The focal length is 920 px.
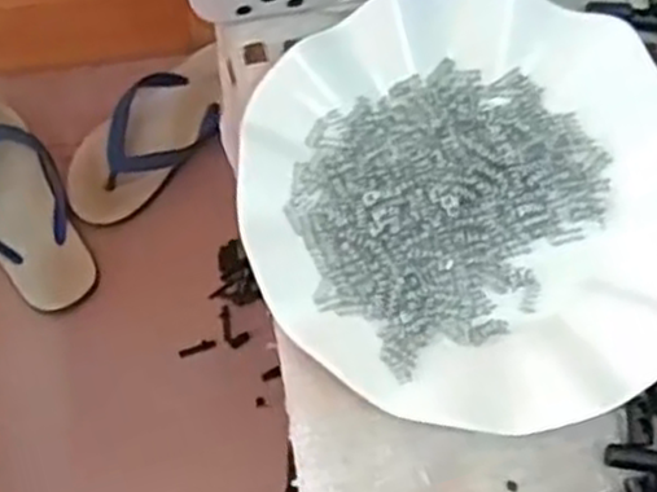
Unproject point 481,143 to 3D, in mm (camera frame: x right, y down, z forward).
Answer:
(61, -41, 386)

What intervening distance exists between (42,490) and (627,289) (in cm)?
62.5

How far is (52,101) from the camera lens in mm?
948

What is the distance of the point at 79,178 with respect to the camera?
0.892 metres

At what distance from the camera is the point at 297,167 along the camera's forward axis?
37.2 cm

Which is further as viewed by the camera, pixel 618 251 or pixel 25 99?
pixel 25 99

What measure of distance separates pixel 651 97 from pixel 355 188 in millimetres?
125

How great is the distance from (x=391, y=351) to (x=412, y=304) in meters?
0.023

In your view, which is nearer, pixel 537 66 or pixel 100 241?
pixel 537 66

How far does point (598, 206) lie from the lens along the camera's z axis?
384 millimetres

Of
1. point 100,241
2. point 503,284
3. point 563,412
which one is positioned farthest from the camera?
point 100,241

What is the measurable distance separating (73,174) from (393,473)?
2.078 feet

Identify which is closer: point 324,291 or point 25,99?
point 324,291

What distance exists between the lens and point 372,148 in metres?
0.382

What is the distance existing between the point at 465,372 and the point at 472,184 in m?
0.078

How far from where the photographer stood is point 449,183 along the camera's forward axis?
1.238 feet

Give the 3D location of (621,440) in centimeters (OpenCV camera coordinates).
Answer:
(11.0, 7.4, 35.4)

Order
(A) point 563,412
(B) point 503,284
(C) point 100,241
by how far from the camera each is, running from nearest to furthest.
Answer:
(A) point 563,412 → (B) point 503,284 → (C) point 100,241

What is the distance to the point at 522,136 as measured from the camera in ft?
1.276

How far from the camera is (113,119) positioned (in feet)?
2.962

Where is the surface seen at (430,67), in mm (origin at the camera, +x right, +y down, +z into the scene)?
(42, -74, 400)

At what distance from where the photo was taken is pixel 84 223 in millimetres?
883

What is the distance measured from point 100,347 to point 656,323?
61.9cm
